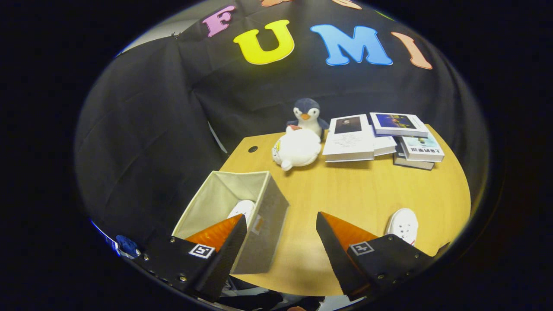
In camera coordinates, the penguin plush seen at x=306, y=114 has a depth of 50.5 centimeters.
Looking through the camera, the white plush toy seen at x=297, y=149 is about 47.6 centimeters away.
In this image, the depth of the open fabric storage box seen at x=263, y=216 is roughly 25.8 centimeters.
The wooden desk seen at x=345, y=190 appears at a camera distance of 38.5 centimeters.
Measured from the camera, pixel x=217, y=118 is 91.1 centimeters away.
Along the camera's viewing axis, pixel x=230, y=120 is 90.2 centimeters out.
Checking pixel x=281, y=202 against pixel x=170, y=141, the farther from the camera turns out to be pixel x=170, y=141.
